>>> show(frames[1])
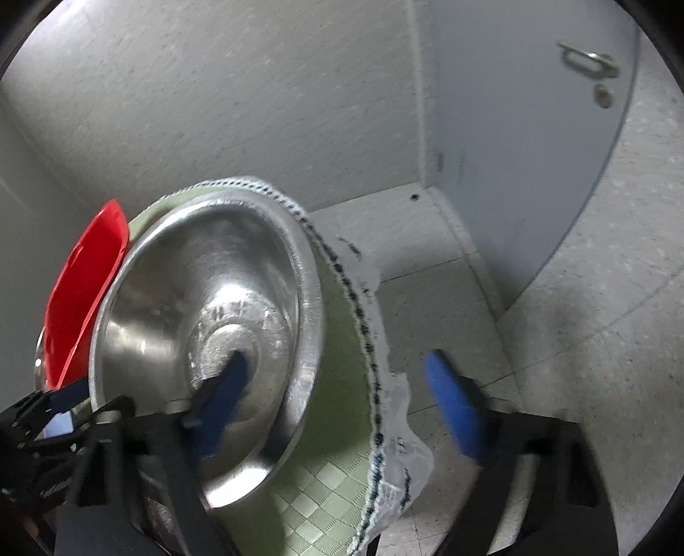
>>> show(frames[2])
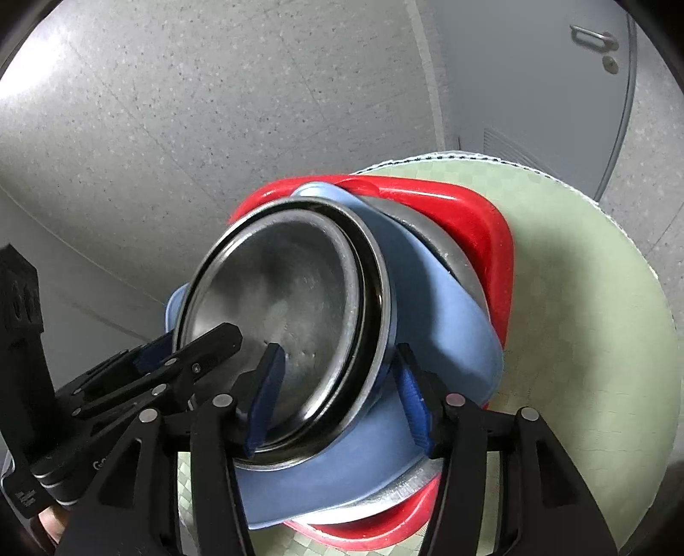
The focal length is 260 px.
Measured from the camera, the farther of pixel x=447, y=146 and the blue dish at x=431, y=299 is pixel x=447, y=146.
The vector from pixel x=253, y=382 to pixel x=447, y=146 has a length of 5.2 ft.
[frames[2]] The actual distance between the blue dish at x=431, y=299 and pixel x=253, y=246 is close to 0.3 ft.
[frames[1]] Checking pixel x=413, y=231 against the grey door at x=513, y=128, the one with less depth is the grey door at x=513, y=128.
